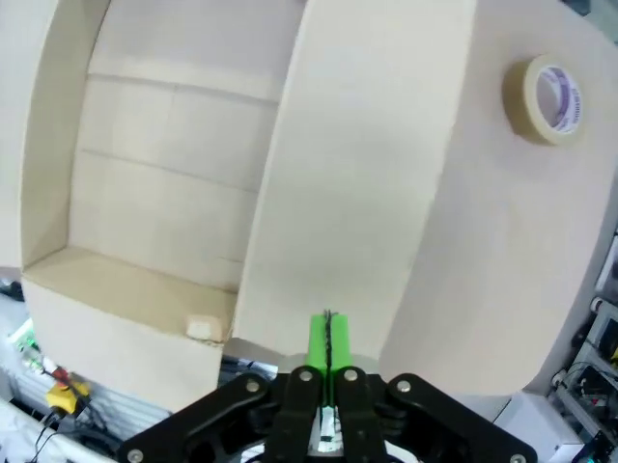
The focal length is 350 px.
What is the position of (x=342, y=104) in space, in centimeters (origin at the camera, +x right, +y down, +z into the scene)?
(2.5, -10.2, 24.8)

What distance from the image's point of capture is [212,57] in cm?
32.4

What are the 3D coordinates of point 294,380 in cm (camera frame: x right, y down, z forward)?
(-0.4, 4.2, 9.5)

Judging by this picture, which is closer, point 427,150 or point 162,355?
point 427,150

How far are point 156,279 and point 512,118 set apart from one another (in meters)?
0.457

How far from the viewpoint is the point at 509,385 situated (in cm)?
45.0

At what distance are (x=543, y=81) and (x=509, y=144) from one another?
0.104m

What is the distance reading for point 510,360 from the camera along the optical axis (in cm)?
43.5

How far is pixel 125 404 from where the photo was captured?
2.067 feet

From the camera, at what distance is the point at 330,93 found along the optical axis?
245mm

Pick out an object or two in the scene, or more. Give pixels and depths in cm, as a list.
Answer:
- tape roll (546, 99): 33.8 cm

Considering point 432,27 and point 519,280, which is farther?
point 519,280

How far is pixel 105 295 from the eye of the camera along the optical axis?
0.309m

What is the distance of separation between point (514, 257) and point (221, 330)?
362 mm

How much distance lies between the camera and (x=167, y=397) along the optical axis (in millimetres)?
325

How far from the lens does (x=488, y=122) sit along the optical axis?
0.348 m

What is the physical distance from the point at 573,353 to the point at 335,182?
2.176 meters
